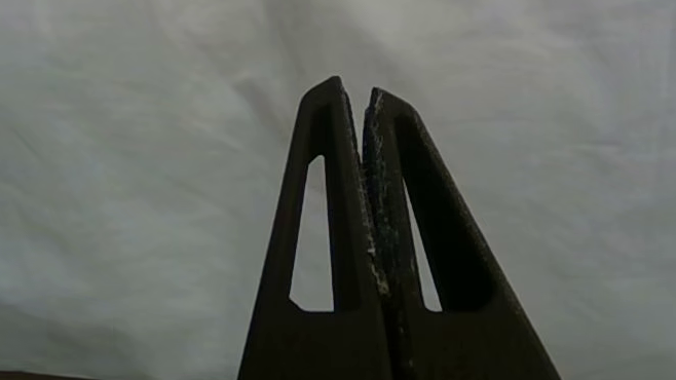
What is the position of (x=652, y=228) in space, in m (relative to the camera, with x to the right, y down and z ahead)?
(0.143, 0.017, 0.305)

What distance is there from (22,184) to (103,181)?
36mm

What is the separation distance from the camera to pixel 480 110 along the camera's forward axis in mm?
291

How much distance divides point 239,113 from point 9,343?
0.150 metres

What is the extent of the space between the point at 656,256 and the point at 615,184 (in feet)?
0.134

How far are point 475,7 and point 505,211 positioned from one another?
0.092 m

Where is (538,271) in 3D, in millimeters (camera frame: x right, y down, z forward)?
(91, 37, 307)

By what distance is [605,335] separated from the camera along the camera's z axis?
1.050 feet

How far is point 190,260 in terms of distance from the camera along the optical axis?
31.6cm

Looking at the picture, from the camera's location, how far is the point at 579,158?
29.5cm

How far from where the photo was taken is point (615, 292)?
1.024 ft

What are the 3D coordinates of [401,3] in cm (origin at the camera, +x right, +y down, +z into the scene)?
(2.8, -8.4, 29.1)

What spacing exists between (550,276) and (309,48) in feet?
0.497

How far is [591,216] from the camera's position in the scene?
301mm

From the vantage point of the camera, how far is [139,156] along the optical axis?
302 mm

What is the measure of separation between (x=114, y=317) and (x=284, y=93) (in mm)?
132

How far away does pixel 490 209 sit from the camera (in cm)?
29.9

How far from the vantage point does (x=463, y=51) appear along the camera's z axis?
0.948 ft
